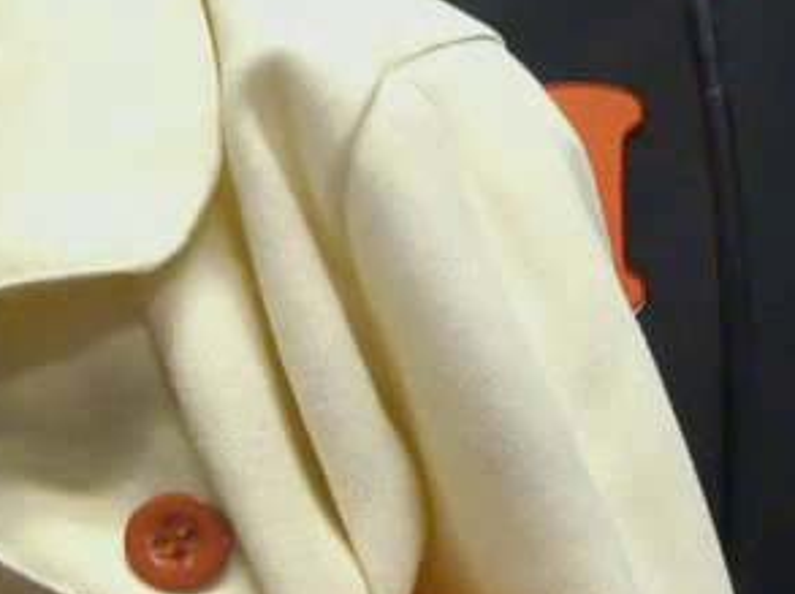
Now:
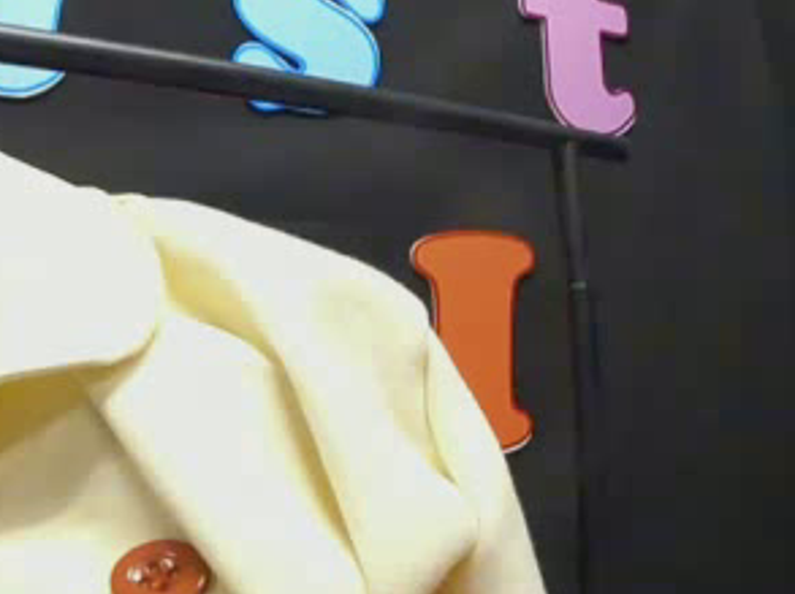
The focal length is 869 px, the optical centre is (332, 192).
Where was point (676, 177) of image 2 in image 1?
[787, 32]
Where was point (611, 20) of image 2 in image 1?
out of view
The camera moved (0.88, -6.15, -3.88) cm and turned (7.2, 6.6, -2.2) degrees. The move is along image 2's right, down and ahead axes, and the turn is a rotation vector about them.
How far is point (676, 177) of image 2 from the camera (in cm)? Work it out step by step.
Same point in image 1: (787, 32)
Lens distortion: too large to triangulate
Depth ≈ 120.5 cm
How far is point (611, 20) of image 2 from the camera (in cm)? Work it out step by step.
Same point in image 1: out of view, so can't triangulate
Depth ≈ 124.1 cm
